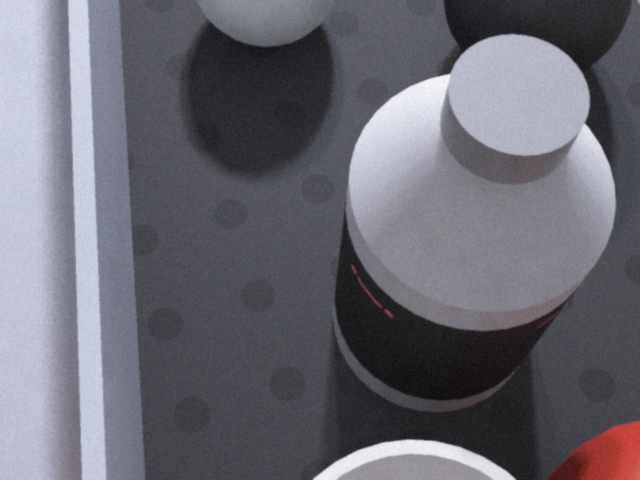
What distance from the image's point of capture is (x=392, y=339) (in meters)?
0.27

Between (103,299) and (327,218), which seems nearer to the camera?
(103,299)

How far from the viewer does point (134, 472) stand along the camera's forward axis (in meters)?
0.29

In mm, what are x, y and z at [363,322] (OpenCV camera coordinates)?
(13, 24, 280)

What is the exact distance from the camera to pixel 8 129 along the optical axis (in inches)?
14.02

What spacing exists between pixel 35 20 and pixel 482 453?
0.761ft

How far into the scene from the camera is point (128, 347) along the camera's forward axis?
30.3 centimetres

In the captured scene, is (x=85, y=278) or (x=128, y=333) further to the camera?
(x=128, y=333)

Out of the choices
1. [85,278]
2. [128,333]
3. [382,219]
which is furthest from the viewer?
[128,333]

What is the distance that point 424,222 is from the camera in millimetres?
226

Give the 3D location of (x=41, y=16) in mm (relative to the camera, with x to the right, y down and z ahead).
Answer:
(-108, -86, 377)

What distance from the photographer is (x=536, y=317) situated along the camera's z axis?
24.5 centimetres

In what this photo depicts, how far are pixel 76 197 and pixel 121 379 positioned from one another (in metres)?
0.05

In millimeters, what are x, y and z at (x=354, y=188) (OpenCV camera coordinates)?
(9, -13, 242)

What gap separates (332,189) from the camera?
35.3 cm

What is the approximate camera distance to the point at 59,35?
37.3cm

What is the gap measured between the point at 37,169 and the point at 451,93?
194 mm

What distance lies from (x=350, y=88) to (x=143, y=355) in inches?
5.03

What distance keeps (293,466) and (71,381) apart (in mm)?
78

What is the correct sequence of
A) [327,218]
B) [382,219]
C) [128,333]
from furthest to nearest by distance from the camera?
[327,218] > [128,333] > [382,219]

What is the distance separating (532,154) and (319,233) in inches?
6.03

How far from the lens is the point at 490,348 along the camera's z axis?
25.9 centimetres
